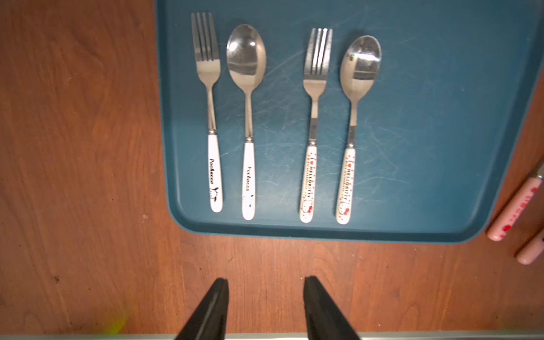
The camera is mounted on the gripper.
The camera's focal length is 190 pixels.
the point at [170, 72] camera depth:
19.1cm.
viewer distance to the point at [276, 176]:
21.8cm.
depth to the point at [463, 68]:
19.6cm.
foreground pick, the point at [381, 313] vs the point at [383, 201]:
The point at [383, 201].
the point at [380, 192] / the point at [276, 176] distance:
12.5cm.
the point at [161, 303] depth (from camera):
25.6cm.
